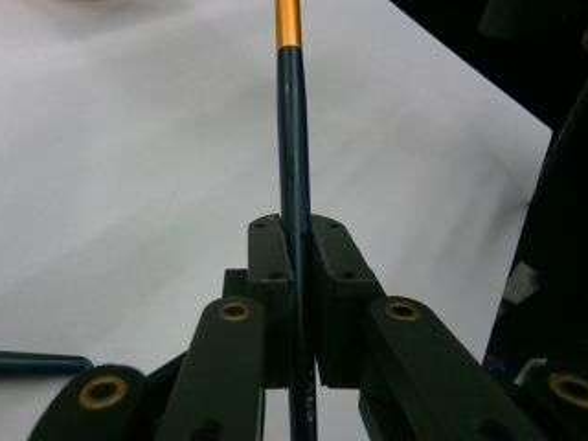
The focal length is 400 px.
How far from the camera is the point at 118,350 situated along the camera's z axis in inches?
5.73

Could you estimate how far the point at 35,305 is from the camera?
0.458ft

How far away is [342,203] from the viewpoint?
0.819ft

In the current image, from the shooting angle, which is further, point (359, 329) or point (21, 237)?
point (21, 237)

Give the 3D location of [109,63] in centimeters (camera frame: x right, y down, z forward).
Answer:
(-10.7, -9.1, 22.1)

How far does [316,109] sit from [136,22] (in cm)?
13.4

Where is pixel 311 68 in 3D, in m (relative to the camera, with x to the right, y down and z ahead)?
(0.013, -0.119, 0.315)

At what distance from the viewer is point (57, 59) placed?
205 millimetres

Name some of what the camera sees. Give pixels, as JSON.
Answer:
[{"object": "makeup brush", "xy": [294, 157]}]

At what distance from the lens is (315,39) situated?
0.343 meters

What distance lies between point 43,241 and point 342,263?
0.132m

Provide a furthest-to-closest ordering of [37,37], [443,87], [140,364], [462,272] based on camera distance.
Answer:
[443,87] > [462,272] > [37,37] > [140,364]

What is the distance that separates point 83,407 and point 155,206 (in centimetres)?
14.5

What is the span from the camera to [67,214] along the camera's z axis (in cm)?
16.3

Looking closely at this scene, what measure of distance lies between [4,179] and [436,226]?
0.252 m

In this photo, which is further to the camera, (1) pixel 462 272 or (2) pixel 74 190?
(1) pixel 462 272

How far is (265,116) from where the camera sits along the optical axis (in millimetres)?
259

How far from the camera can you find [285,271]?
78mm
